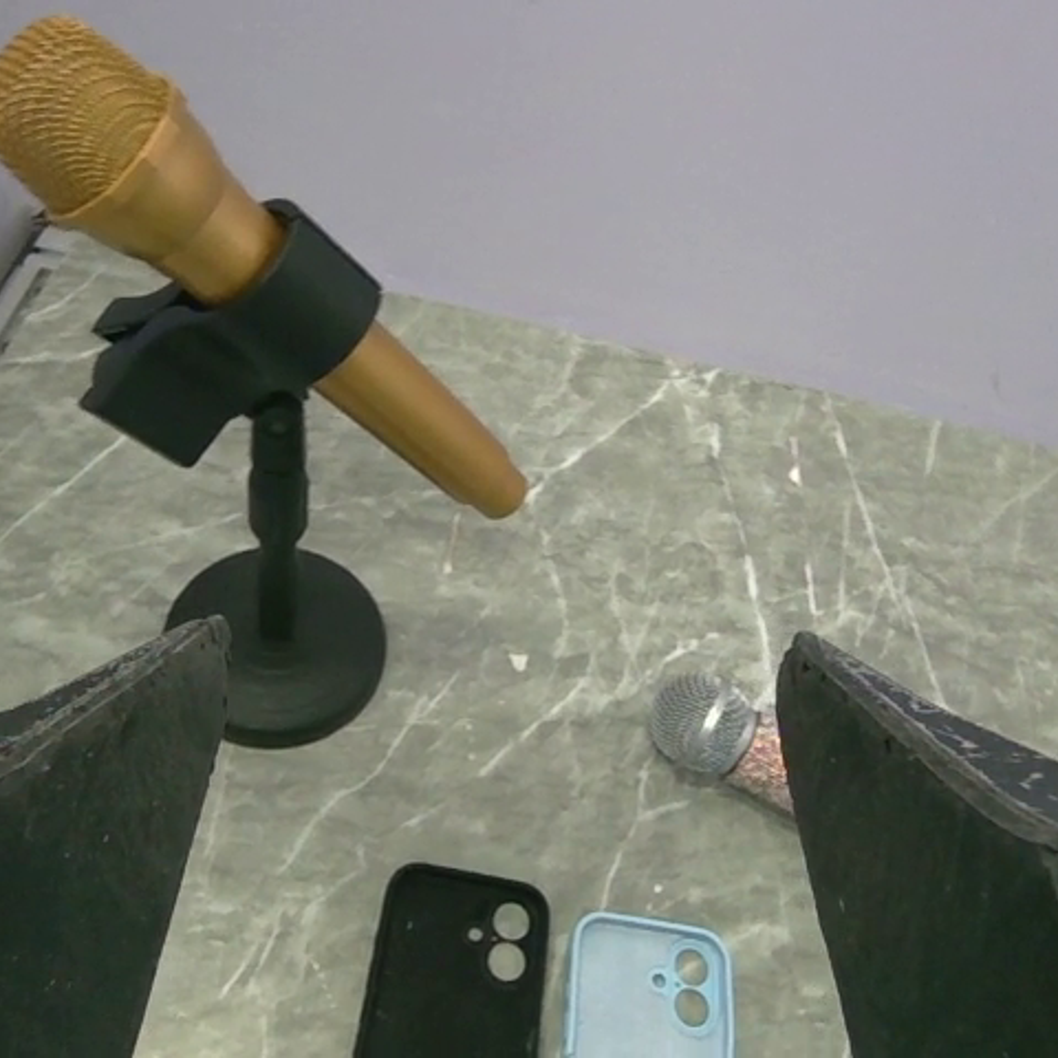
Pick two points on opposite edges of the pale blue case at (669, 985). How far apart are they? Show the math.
Real size ≈ 7.7 cm
Opposite edges: (567, 985), (730, 985)
Size in the image = 730 - 567 = 163 px
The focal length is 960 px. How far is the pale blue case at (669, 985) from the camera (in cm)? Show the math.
Depth = focal length × real size / size in the image = 960 × 7.7 / 163 = 45.3 cm
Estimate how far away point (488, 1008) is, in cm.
41.1
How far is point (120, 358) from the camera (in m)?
0.30
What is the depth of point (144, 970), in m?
0.12
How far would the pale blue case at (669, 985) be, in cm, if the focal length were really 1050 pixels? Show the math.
Depth = focal length × real size / size in the image = 1050 × 7.7 / 163 = 49.6 cm
